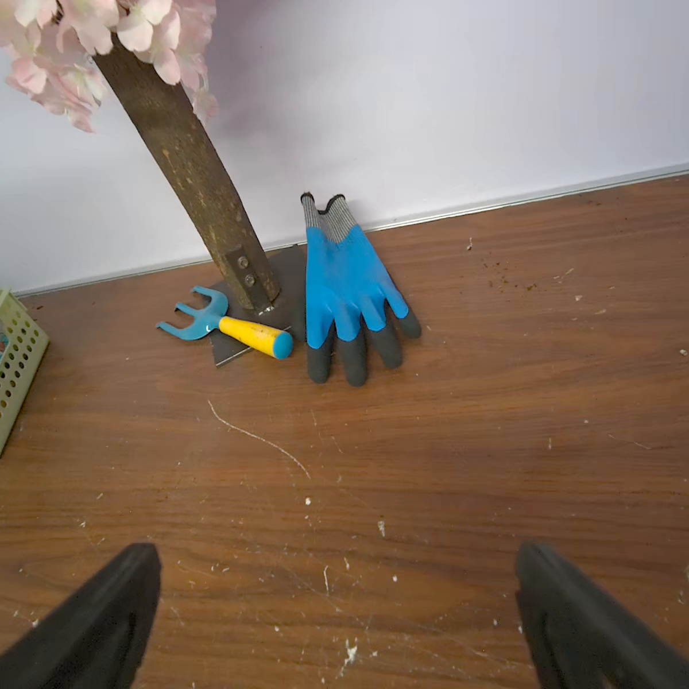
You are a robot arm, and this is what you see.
Prompt: Any idea how wide the rough brown trunk at x=155, y=104 is?
A: 0.185 m B: 0.096 m C: 0.050 m D: 0.026 m
Response: C

Prompt: Between the rough brown trunk at x=155, y=104 and the yellow handle at x=270, y=340, which is at greater depth?
A: the yellow handle B: the rough brown trunk
Response: A

Prompt: What's the distance from my viewpoint to the blue glove at x=351, y=288?
A: 0.254 m B: 0.399 m
Response: B

